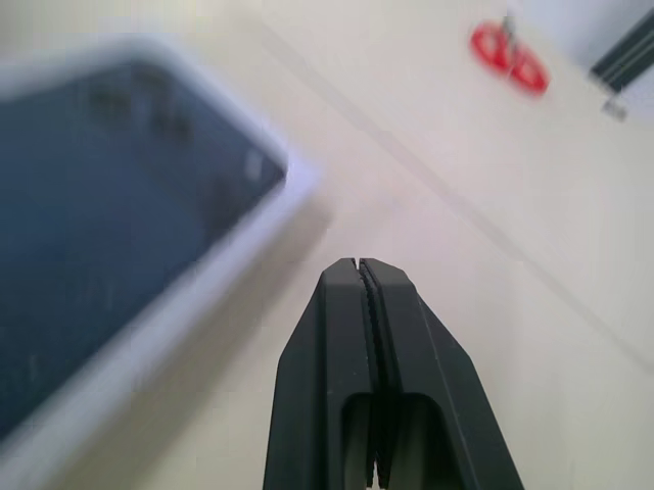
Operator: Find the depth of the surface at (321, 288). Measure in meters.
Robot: About 0.078 meters
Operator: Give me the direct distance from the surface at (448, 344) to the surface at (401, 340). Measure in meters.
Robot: About 0.009 meters
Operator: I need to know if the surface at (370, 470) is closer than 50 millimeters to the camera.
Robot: No
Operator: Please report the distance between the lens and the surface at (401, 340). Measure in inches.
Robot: About 2.6 inches
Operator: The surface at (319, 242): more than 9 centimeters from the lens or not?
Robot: Yes
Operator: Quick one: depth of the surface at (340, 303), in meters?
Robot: About 0.072 meters
